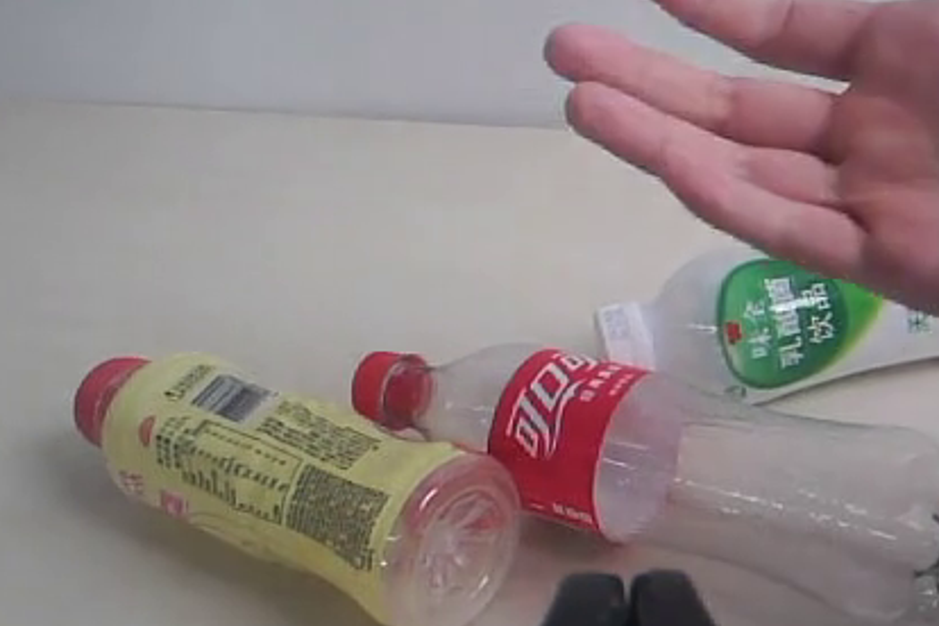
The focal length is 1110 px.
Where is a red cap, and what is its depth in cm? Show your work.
Pixel: (105, 391)
Opposite edges: (80, 430), (122, 358)
Span in pixels = √((122 − 80)² + (430 − 358)²) = 83 px
True span ≈ 3.4 cm
Distance = focal length × true span ÷ span in pixels = 1110 × 3.4 ÷ 83 = 45.5 cm
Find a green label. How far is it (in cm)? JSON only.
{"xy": [794, 325], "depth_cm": 43.4}
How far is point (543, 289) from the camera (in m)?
0.579
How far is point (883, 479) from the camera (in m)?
0.395
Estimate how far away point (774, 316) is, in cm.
43.2
